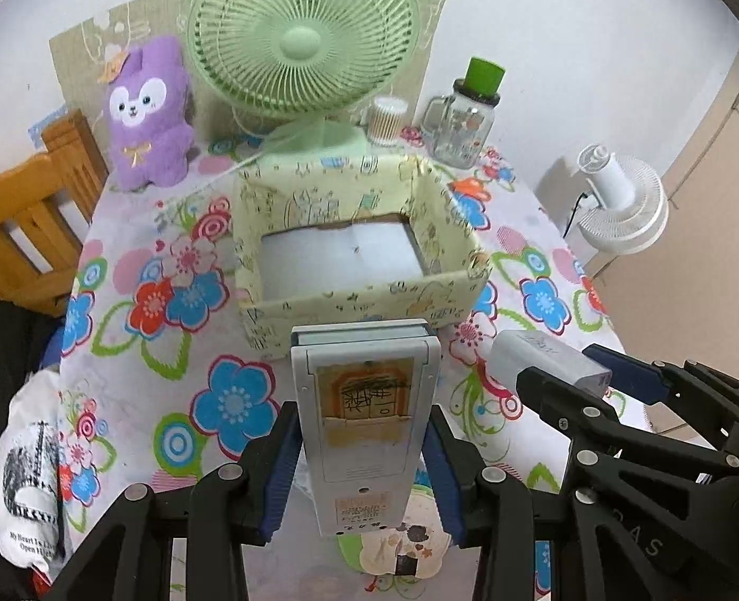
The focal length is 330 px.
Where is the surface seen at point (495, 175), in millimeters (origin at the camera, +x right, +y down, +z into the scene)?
(216, -218, 504)

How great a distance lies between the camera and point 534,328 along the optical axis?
34.9cm

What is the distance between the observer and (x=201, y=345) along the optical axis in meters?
0.278

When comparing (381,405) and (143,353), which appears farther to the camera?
(143,353)

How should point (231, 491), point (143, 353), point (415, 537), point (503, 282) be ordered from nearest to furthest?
1. point (231, 491)
2. point (415, 537)
3. point (143, 353)
4. point (503, 282)

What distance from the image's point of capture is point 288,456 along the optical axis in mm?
88

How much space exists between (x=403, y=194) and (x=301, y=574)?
384 millimetres

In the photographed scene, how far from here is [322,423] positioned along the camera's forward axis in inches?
3.82

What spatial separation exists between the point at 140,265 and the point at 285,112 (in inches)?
9.44

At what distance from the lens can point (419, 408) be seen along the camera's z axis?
0.101m

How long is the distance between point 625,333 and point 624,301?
146mm

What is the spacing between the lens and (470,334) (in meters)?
0.331

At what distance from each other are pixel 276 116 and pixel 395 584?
0.474 m

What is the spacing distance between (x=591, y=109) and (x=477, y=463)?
0.895 meters

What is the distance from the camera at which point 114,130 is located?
0.294m

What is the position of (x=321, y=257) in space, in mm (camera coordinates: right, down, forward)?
(-50, -46, 342)

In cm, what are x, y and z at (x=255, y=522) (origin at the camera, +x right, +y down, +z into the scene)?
(-2.6, 4.9, 5.7)

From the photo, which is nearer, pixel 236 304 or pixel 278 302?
pixel 278 302

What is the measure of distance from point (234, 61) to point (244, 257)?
0.622 ft

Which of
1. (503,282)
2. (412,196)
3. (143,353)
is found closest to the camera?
(143,353)

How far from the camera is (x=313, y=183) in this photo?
0.300 meters

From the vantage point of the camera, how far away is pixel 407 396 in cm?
9.7

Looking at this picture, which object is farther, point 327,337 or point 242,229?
point 242,229
